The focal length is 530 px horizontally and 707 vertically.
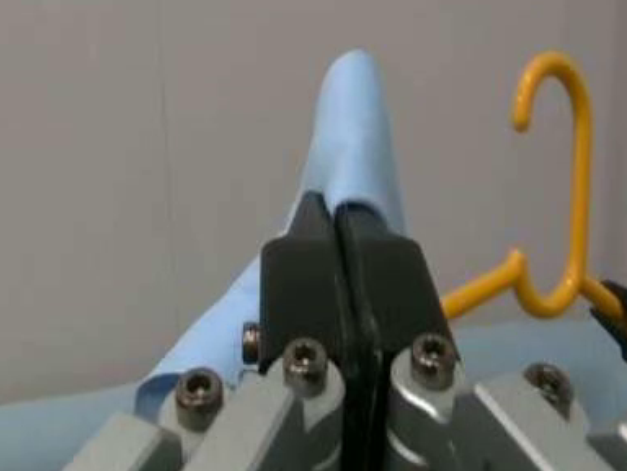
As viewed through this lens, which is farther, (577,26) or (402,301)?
(577,26)

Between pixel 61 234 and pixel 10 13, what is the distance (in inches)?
8.56

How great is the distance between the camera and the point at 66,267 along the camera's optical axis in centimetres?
69.6

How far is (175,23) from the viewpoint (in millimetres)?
685

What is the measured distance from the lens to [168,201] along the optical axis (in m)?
0.722

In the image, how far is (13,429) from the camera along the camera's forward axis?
63.1 centimetres

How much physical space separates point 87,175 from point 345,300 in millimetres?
646

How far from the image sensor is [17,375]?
0.700 metres

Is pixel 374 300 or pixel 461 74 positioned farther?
pixel 461 74

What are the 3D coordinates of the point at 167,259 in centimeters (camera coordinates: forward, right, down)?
(73.5, -20.8, 2.5)

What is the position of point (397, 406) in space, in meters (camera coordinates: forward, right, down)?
(0.102, 0.016, 0.024)

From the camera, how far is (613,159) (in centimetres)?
89.2

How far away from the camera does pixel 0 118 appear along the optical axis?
0.644 m

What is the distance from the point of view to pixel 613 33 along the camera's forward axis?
2.798 ft

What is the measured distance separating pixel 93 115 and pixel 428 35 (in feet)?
1.545

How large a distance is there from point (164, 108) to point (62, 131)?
0.132 meters

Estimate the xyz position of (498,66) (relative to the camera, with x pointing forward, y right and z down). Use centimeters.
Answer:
(80.7, 27.4, -18.9)

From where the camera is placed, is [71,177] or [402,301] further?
[71,177]

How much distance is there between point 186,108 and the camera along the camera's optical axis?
0.702m

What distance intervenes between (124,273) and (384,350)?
0.675m

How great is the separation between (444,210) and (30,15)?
24.03 inches
